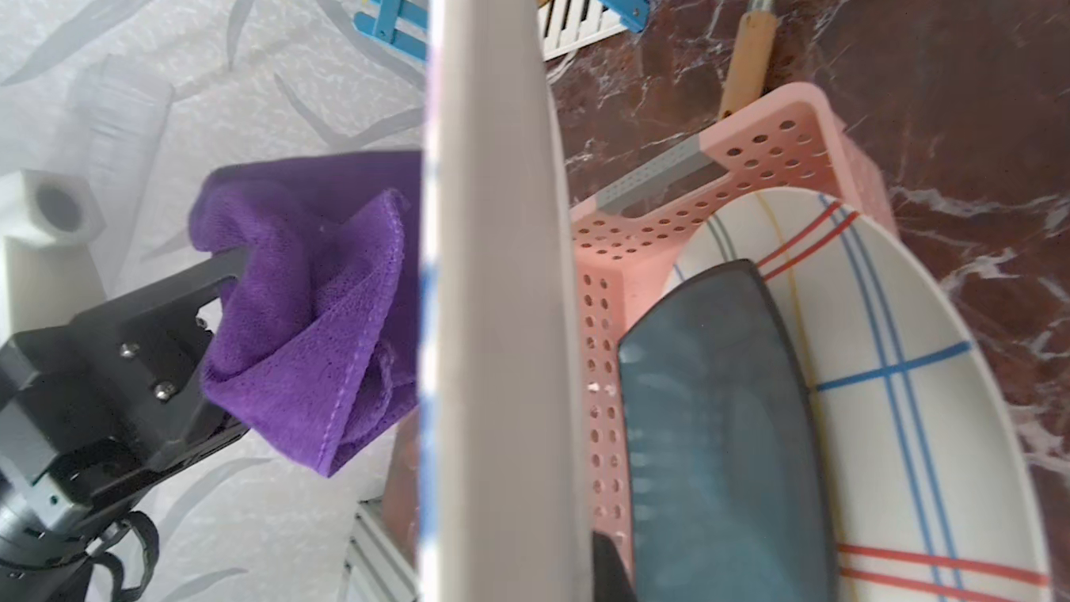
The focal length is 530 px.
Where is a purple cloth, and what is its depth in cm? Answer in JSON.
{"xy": [310, 366], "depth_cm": 18.2}
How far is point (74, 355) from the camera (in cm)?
20.8
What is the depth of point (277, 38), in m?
0.662
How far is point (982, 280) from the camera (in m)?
0.243
